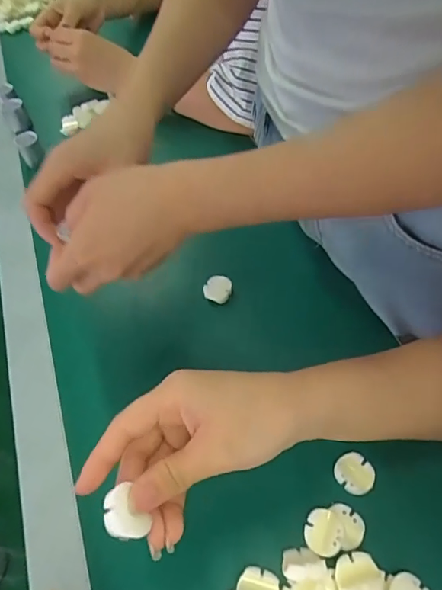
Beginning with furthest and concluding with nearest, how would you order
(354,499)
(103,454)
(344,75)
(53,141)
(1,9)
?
(1,9) → (53,141) → (354,499) → (344,75) → (103,454)

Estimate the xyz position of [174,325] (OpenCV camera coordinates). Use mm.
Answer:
(-46, 30, 445)

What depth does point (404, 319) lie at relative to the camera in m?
0.40

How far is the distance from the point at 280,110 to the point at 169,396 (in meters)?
0.24

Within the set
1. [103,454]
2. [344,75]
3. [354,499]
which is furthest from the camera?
[354,499]

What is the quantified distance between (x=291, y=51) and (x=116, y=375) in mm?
304

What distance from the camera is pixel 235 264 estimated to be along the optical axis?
44.9cm

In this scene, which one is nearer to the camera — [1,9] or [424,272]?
[424,272]

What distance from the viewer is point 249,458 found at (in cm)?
24.6

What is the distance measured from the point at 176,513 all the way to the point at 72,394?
193 millimetres

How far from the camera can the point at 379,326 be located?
40.9 cm

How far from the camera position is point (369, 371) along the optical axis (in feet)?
0.96

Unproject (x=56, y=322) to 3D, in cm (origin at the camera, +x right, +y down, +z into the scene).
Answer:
(-15.8, 2.6, 43.5)

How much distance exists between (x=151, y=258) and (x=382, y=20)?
19.4 cm

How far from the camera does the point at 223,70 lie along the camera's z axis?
546mm

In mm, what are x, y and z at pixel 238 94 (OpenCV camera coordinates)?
(20, -239, 540)

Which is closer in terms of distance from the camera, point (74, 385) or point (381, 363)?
point (381, 363)

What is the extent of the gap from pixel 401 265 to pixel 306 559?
226mm

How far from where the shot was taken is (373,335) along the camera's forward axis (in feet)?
1.35

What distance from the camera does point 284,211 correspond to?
270 mm

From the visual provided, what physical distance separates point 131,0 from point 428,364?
2.680ft

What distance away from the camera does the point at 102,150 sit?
0.33 meters

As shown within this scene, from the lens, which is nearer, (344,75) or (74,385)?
(344,75)
